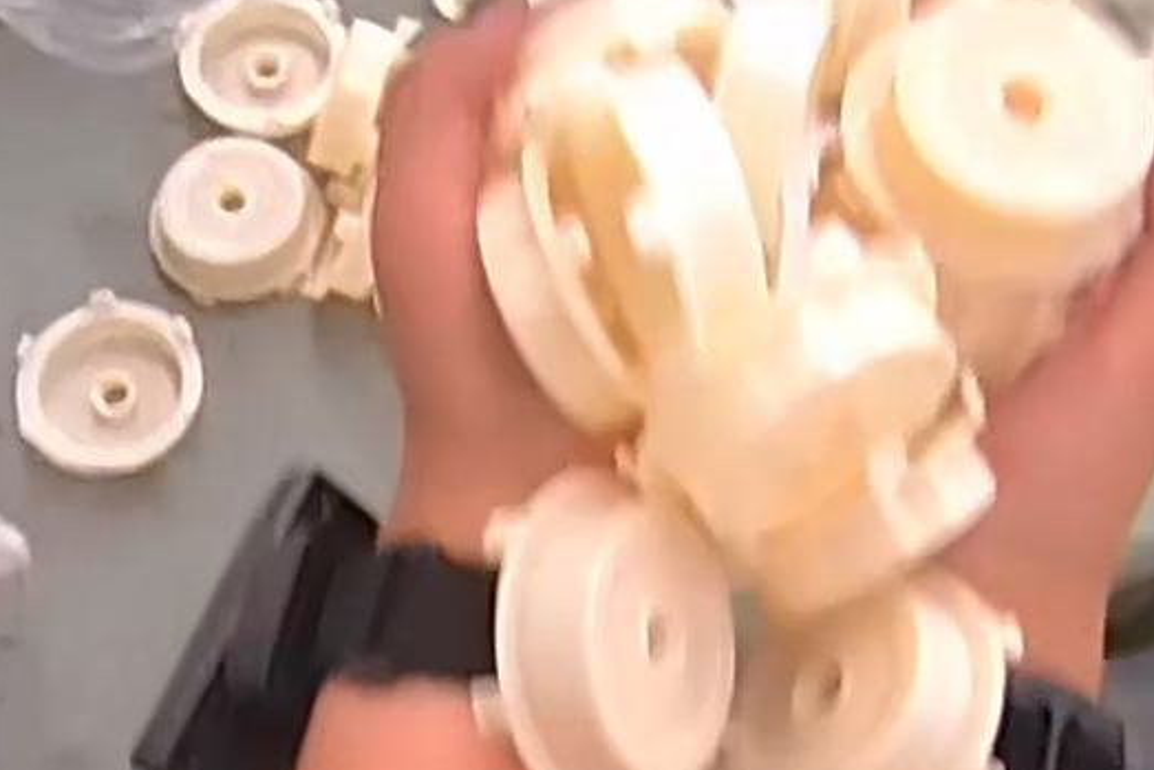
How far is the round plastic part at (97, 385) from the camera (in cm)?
50.4
